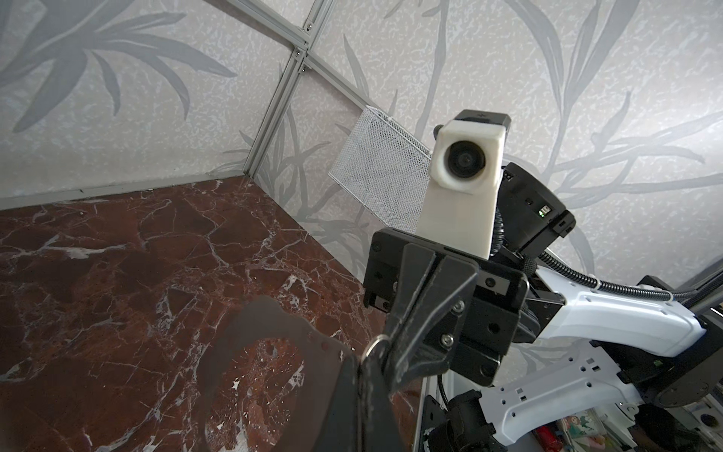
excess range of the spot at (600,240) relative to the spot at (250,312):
4.5 in
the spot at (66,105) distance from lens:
14.9 in
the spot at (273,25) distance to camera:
21.7 in
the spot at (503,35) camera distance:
21.3 in
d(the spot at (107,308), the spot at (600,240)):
36.3 in
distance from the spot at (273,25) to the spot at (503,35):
19.5 in
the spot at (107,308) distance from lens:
13.7 in
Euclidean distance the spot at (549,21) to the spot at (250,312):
31.1 in
